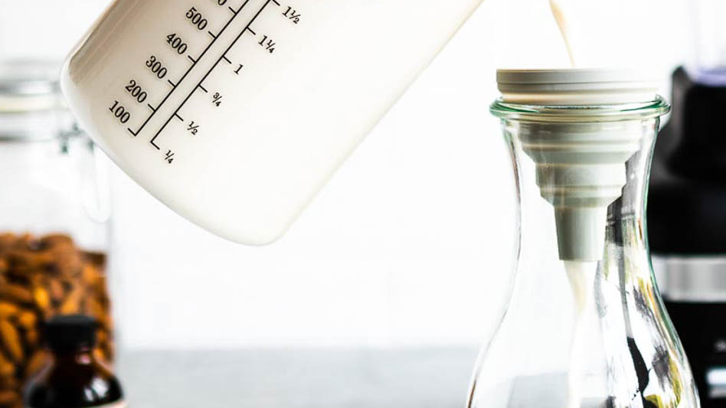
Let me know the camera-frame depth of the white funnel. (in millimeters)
Around 769 mm.
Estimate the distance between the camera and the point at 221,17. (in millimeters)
It's about 818 mm away.
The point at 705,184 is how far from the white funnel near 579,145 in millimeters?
Roughly 227 mm in a straight line.
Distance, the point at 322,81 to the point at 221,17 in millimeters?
That's roughly 51 mm.
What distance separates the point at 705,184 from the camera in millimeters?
980 mm.
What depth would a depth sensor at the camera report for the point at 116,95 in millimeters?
Around 830 mm.
